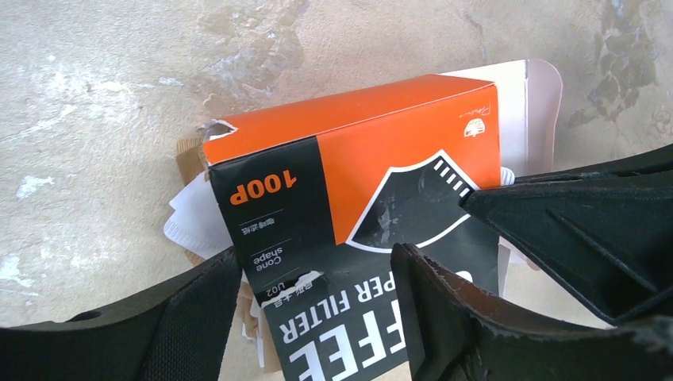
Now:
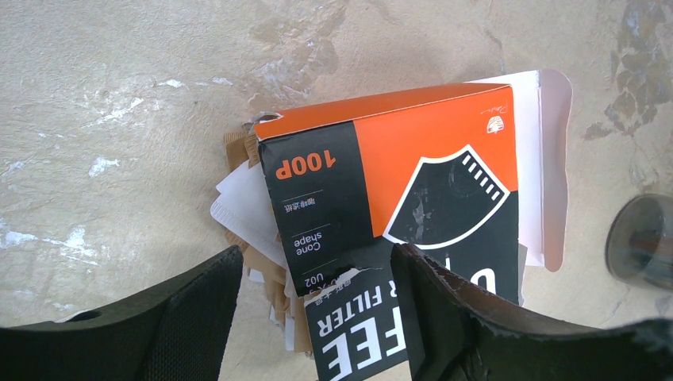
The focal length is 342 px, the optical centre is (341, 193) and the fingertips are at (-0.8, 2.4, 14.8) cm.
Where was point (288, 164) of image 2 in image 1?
[243, 189]
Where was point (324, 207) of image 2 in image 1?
[284, 224]
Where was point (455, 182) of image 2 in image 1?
[426, 187]
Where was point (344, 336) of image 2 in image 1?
[313, 345]
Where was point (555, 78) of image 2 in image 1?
[545, 71]
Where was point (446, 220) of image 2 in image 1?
[414, 224]
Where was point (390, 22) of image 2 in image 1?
[360, 8]
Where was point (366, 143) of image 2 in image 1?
[329, 158]
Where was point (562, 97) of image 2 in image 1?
[551, 91]
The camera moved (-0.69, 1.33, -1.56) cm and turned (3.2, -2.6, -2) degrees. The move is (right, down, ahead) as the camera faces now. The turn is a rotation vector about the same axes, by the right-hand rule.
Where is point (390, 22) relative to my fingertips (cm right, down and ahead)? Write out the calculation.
In image 1: (360, 8)
Lens distortion: small
Without the rotation = (360, 8) rotated by (-3.2, 2.6, 2) degrees = (381, 32)
Parallax in y = 32 − 22 = 10 px
Pixels from centre = 32 − 193 = -161 px
Depth = (focal length × move down − pixels from centre × move ahead) ÷ parallax = (342 × 1.33 − (-161) × (-1.56)) ÷ 10 = (454.86 − 251.16) ÷ 10 = 203.7 ÷ 10 = 20.4 cm
Right of the camera = (x − centre x) × depth ÷ focal length = (390 − 341) × 20.4 ÷ 342 = 2.9 cm
Down from the camera = (y − centre y) × depth ÷ focal length = (22 − 193) × 20.4 ÷ 342 = -10.2 cm
Offset = (right, down, depth) − fingertips = (2.9, -10.2, 20.4) − (-0.8, 2.4, 14.8) = (3.7, -12.6, 5.6) cm
Between the fingers? no
